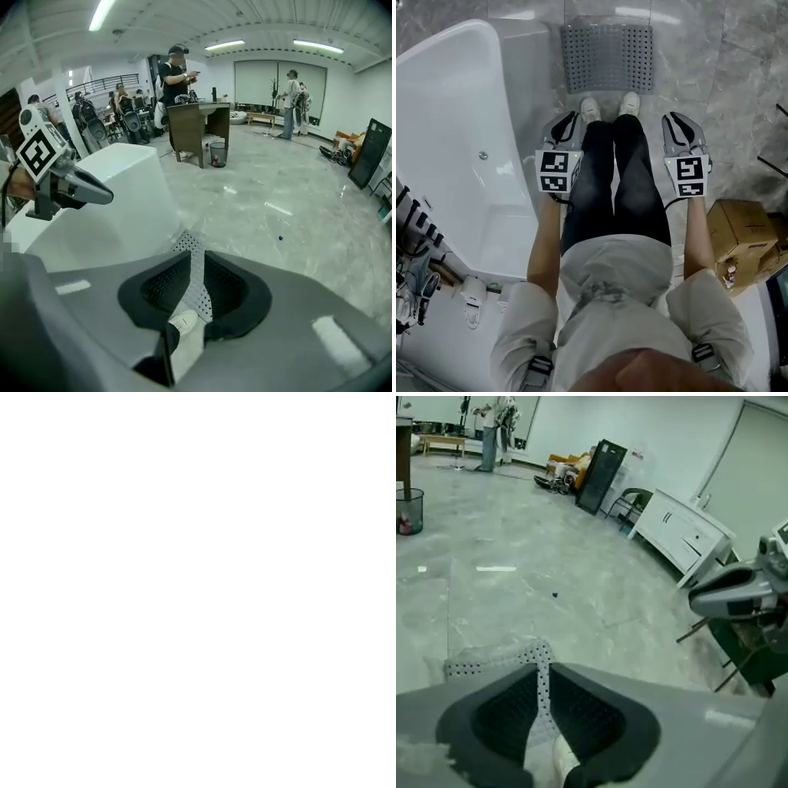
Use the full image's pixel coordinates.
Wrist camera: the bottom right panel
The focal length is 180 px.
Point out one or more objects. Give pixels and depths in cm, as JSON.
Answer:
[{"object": "mat", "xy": [493, 659], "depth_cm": 59.8}]

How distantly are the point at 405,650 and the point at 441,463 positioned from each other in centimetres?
365.0

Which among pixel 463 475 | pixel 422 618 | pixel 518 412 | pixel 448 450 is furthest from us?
pixel 448 450

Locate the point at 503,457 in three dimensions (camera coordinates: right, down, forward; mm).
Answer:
(-1751, -2939, 2794)

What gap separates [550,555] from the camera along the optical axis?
126.7 cm

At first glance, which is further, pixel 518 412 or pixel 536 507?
pixel 518 412

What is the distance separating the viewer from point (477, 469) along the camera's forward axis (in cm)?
214.6

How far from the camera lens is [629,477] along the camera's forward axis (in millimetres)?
2525

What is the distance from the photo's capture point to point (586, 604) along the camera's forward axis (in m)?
1.08

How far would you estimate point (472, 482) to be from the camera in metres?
1.71

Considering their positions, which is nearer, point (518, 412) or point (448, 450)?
point (518, 412)

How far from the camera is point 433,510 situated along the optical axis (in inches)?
38.26

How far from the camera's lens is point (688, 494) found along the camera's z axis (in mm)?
2152

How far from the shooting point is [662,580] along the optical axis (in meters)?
1.89

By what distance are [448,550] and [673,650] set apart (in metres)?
1.58

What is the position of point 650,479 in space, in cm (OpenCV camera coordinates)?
(100.2, -169.2, 248.4)

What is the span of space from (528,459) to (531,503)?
320.7cm

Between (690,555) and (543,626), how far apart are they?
1.71m
